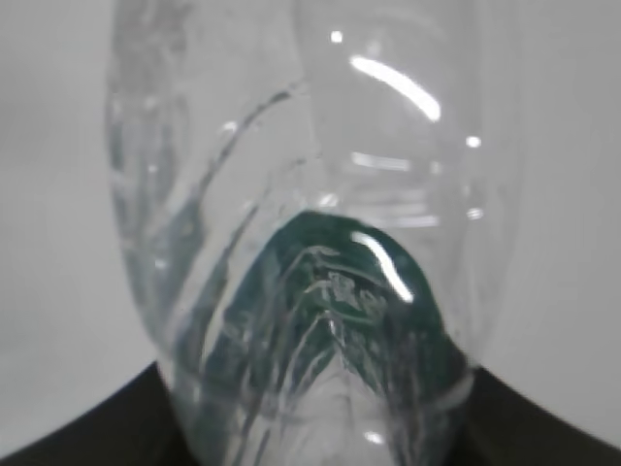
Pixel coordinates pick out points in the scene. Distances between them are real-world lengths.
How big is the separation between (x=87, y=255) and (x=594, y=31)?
0.326 metres

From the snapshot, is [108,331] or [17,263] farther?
[108,331]

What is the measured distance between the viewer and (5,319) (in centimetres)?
24.1

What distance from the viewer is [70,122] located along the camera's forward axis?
276 mm

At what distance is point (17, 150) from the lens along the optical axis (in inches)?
9.63

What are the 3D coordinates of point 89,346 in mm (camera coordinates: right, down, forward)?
(-137, 80, 296)

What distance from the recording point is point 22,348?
0.821 ft

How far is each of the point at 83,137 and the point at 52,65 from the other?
4.3 centimetres

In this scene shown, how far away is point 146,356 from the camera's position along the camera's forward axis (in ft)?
1.148

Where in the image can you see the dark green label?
(340, 321)

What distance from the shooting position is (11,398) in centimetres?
24.4

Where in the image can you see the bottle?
[310, 244]

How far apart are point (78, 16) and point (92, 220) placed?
0.119 meters

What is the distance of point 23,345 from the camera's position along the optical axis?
25.1cm

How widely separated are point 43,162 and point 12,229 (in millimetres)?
40

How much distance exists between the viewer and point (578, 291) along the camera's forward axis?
0.974ft

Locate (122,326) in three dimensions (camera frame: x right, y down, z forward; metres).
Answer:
(-0.129, 0.075, 0.325)
